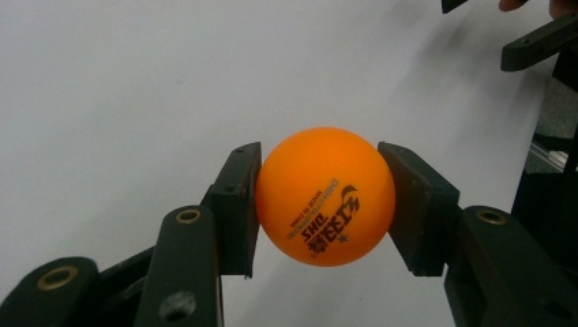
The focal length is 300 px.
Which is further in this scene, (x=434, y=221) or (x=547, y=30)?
(x=547, y=30)

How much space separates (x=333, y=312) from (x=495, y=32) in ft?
1.059

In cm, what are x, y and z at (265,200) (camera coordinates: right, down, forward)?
(-0.7, 1.1, 8.8)

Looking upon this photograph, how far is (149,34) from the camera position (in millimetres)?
222

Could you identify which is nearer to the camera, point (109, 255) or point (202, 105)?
point (109, 255)

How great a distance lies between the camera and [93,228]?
161 mm

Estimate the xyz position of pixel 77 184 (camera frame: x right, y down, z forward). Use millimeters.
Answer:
(-122, 12, 169)

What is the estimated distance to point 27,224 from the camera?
15.6 cm

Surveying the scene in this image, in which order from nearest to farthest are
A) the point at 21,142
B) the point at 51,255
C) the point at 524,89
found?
the point at 51,255 → the point at 21,142 → the point at 524,89

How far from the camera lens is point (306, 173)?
82 millimetres

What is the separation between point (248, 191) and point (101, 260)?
12.0cm

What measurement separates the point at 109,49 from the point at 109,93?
3.8cm

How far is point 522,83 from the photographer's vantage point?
28.0 cm

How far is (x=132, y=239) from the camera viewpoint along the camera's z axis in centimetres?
16.2

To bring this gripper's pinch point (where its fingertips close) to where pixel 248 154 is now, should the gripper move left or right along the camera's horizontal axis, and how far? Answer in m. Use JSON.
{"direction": "left", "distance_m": 0.023}

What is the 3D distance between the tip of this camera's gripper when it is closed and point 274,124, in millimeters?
105

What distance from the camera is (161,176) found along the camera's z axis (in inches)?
7.07

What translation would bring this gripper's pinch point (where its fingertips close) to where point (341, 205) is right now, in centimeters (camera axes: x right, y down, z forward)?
(0.4, 0.9, -3.2)

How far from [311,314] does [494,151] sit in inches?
7.70

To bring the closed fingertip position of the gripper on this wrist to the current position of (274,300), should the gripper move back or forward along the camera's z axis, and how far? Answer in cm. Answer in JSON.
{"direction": "forward", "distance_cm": 5.2}

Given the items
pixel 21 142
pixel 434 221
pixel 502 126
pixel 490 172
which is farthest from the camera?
pixel 502 126

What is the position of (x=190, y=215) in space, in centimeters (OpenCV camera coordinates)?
(-2.5, 1.3, 7.5)

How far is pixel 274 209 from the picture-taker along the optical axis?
8.5 cm

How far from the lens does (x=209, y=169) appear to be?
187mm

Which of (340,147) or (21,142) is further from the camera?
(21,142)

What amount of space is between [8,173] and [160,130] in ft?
0.272
